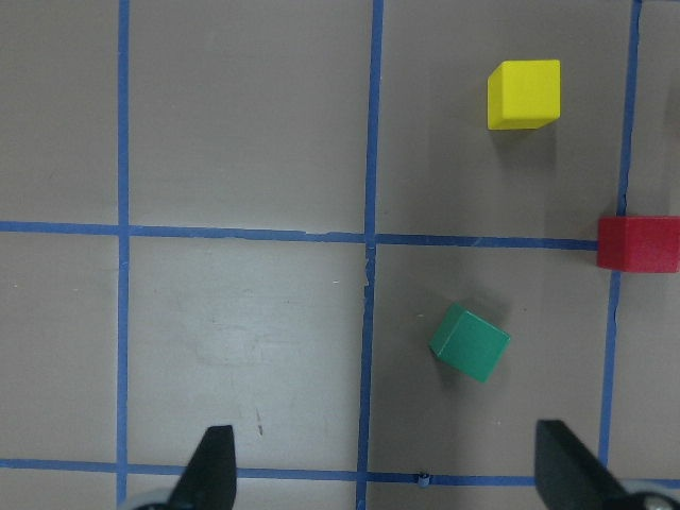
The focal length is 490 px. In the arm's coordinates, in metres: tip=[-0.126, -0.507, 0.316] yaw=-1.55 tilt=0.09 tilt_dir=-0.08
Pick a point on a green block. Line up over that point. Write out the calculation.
Green block: at (465, 342)
Going straight down, the gripper lands at: (355, 309)
Error right in the image: about 0.095 m
Error up in the image: about -0.025 m
Image right, in the arm's axes = (cos(yaw), sin(yaw)) = (cos(-1.55), sin(-1.55)) = (0.021, -1.000)
Image up, in the arm's axes = (-sin(yaw), cos(yaw)) = (1.000, 0.021)
Move = error right * image right + error up * image up = 0.095 * (0.021, -1.000) + (-0.025) * (1.000, 0.021) = (-0.023, -0.096) m
New position = tip + move = (-0.126, -0.507) + (-0.023, -0.096) = (-0.149, -0.603) m
Distance to move = sqrt((-0.023)^2 + (-0.096)^2) = 0.099 m
Lined up before moving (within 0.02 m)? 0.099 >= 0.02, so no
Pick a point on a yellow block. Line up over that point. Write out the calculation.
Yellow block: at (523, 85)
Going straight down, the gripper lands at: (355, 309)
Error right in the image: about 0.146 m
Error up in the image: about 0.195 m
Image right, in the arm's axes = (cos(yaw), sin(yaw)) = (cos(-1.55), sin(-1.55)) = (0.021, -1.000)
Image up, in the arm's axes = (-sin(yaw), cos(yaw)) = (1.000, 0.021)
Move = error right * image right + error up * image up = 0.146 * (0.021, -1.000) + 0.195 * (1.000, 0.021) = (0.198, -0.142) m
New position = tip + move = (-0.126, -0.507) + (0.198, -0.142) = (0.072, -0.649) m
Distance to move = sqrt(0.198^2 + (-0.142)^2) = 0.244 m
Lined up before moving (within 0.02 m)? 0.244 >= 0.02, so no
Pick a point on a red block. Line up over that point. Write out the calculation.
Red block: at (633, 243)
Going straight down, the gripper lands at: (355, 309)
Error right in the image: about 0.242 m
Error up in the image: about 0.058 m
Image right, in the arm's axes = (cos(yaw), sin(yaw)) = (cos(-1.55), sin(-1.55)) = (0.021, -1.000)
Image up, in the arm's axes = (-sin(yaw), cos(yaw)) = (1.000, 0.021)
Move = error right * image right + error up * image up = 0.242 * (0.021, -1.000) + 0.058 * (1.000, 0.021) = (0.063, -0.241) m
New position = tip + move = (-0.126, -0.507) + (0.063, -0.241) = (-0.063, -0.748) m
Distance to move = sqrt(0.063^2 + (-0.241)^2) = 0.249 m
Lined up before moving (within 0.02 m)? 0.249 >= 0.02, so no
